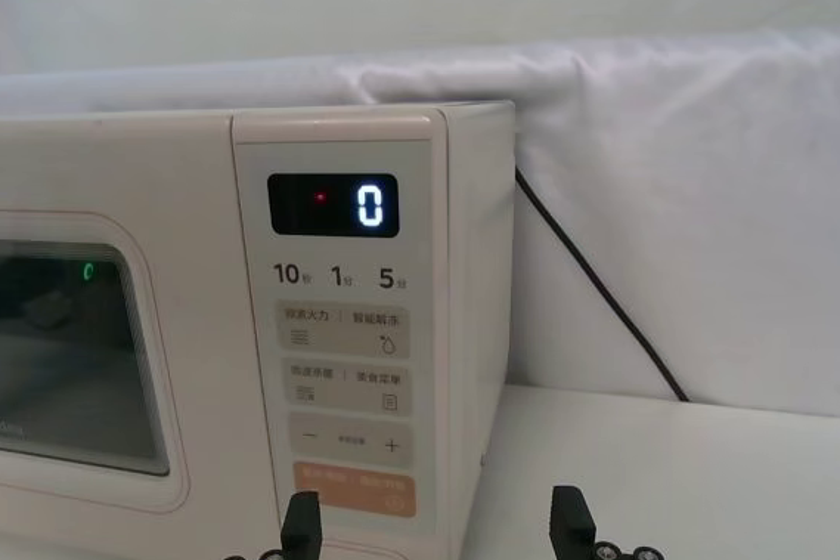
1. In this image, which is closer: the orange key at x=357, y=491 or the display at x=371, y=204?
It looks like the display is nearer.
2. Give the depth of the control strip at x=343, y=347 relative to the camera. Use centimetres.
I'd estimate 24.3 centimetres.
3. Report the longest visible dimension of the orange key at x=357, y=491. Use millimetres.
around 58 millimetres
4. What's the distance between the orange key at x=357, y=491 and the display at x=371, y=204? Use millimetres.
Estimated: 132 millimetres.
